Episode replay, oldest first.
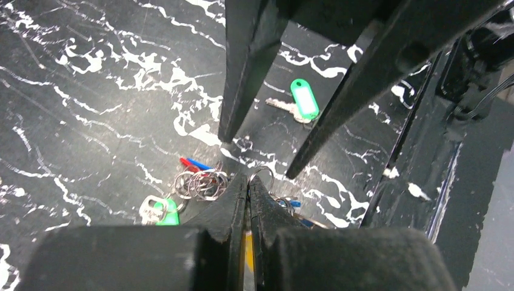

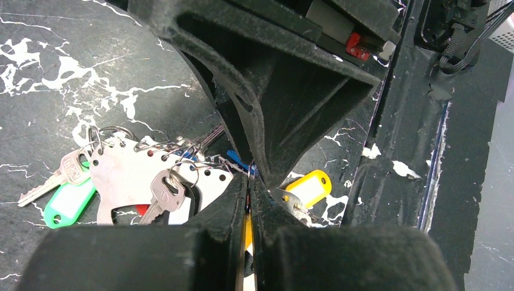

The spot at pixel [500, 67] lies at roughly 11.0 inches from the camera.
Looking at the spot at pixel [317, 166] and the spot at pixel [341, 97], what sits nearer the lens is the spot at pixel [341, 97].
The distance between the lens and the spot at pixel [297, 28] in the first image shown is 12.4 inches.
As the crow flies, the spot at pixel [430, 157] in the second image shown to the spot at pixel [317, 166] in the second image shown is 4.6 inches.
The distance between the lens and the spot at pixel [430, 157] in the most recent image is 9.6 inches.
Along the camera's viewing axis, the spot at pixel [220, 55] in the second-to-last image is 11.4 inches out.
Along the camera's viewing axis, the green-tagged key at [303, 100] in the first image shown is 11.3 inches out.
